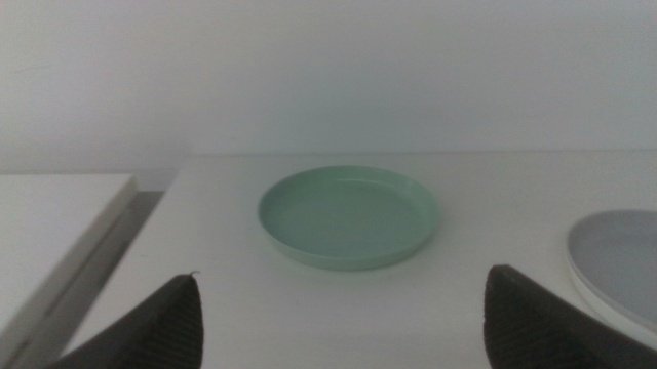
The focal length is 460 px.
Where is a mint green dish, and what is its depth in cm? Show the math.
Location: (347, 215)
Edge pixels: (259, 218), (436, 218)
Size in the image = 436 − 259 = 177 px
Physical size ≈ 17.8 cm
Distance = focal length × physical size ÷ size in the image = 460 × 17.8 ÷ 177 = 46.3 cm
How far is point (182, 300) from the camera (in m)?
0.104
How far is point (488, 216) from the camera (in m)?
0.488
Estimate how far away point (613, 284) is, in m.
0.386
